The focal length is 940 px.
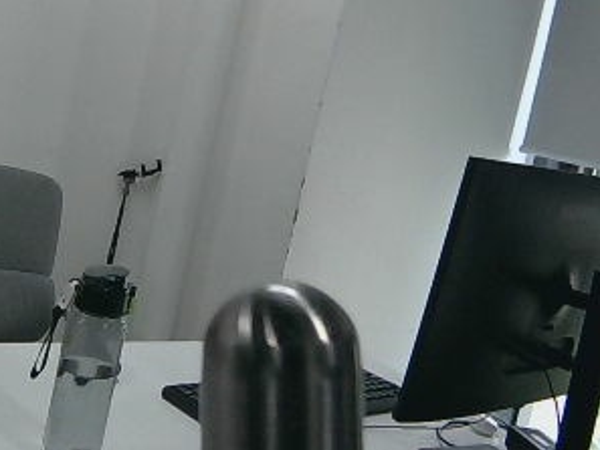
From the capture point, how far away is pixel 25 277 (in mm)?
2264

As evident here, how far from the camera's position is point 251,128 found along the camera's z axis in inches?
102.52

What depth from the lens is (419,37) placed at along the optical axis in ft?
8.51

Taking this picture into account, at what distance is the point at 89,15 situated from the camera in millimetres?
2692

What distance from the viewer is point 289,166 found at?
2.50 m

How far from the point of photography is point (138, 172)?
291.2cm

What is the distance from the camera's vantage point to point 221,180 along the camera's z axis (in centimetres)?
267.7

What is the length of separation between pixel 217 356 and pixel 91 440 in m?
1.02

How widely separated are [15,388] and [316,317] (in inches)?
48.68

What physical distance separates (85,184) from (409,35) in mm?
1066

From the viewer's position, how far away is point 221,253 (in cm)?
266.2

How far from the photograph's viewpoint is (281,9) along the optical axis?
2.54 meters

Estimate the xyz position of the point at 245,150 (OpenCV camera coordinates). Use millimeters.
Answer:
(-152, -209, 2613)

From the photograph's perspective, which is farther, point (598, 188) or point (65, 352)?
point (598, 188)

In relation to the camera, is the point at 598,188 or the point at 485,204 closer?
the point at 485,204

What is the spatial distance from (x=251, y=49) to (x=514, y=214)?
62.49 inches

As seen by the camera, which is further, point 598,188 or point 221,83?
point 221,83

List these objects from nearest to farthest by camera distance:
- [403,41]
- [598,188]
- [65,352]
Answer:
[65,352], [598,188], [403,41]

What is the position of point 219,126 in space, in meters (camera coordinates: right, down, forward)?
(-0.232, -0.285, 2.686)

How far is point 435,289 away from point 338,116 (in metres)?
1.44

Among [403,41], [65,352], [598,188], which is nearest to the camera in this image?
[65,352]

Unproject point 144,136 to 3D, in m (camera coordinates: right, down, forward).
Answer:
(-0.489, -0.279, 2.920)

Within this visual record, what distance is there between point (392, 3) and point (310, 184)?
0.54 metres
